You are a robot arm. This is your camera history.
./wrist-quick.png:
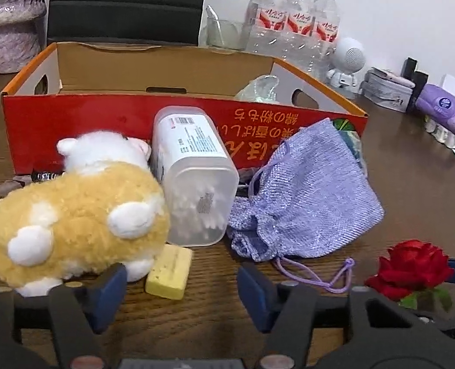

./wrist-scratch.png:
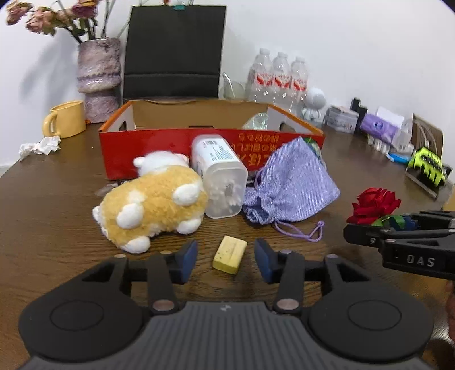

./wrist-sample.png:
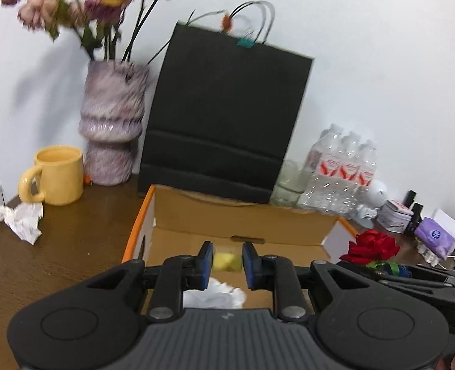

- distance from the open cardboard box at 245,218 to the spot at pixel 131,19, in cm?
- 49.1 centimetres
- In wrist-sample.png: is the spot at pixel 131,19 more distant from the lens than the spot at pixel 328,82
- No
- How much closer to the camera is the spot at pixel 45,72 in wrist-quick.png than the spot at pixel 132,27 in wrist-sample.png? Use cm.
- 6.7 centimetres
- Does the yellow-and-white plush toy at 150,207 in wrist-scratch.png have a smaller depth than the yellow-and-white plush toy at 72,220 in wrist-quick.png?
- No
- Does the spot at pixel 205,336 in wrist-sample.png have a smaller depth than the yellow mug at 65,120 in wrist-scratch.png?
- Yes
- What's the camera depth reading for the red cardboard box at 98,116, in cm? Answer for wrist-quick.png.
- 22.8 centimetres
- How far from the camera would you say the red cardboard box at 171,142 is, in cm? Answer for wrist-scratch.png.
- 25.3 centimetres
